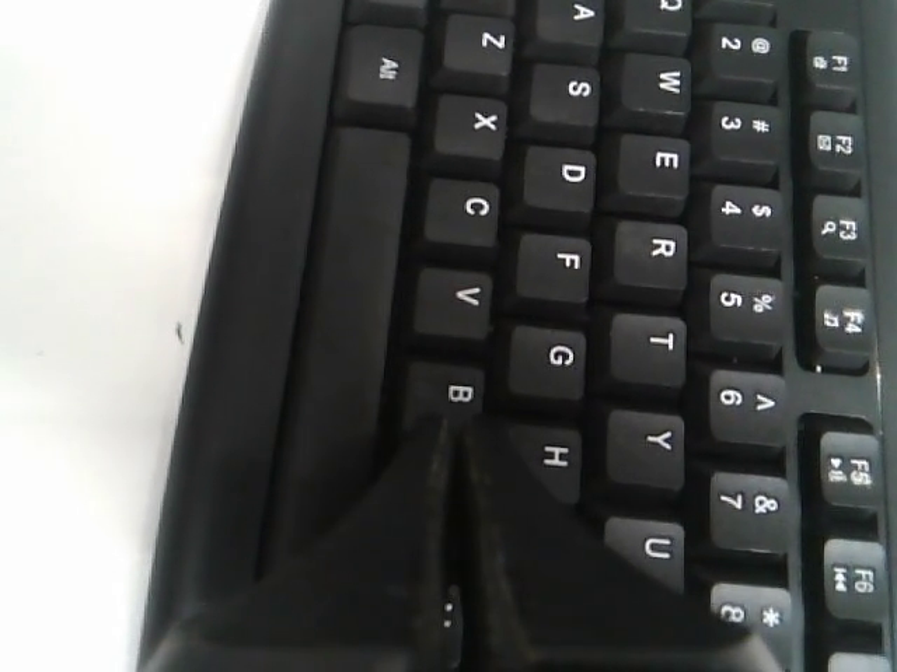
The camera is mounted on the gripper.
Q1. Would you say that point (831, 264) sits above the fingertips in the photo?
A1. yes

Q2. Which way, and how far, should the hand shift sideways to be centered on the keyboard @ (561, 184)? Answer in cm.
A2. right by 2.2 cm

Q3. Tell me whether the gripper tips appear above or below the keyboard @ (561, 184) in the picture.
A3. below

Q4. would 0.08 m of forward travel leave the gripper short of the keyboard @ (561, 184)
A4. no

